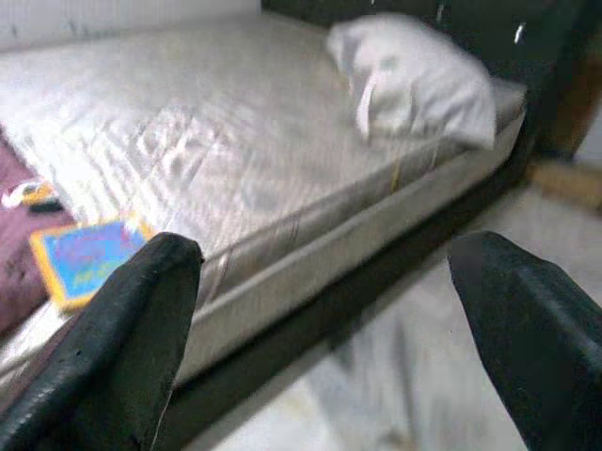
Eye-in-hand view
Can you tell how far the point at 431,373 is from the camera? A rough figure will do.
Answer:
around 853 mm
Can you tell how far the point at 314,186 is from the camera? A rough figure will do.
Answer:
around 728 mm
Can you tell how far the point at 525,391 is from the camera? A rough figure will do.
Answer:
around 72 mm
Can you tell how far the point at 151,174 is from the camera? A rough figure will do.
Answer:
around 748 mm
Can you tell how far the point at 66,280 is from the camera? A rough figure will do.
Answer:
around 498 mm
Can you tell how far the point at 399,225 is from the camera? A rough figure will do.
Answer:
around 859 mm
